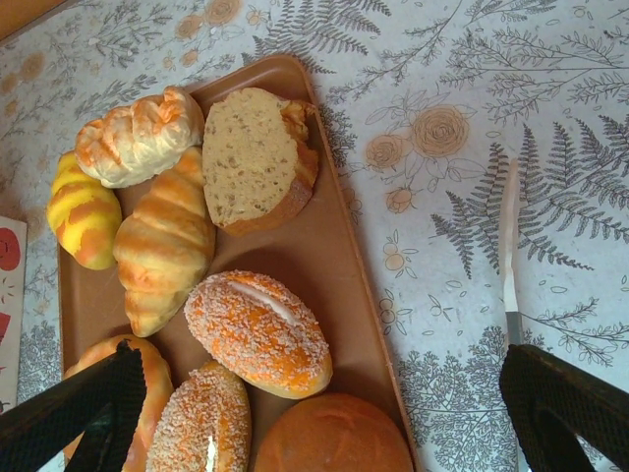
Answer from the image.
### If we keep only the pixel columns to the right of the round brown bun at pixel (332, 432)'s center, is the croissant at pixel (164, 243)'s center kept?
no

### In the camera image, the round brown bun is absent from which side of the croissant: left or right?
left

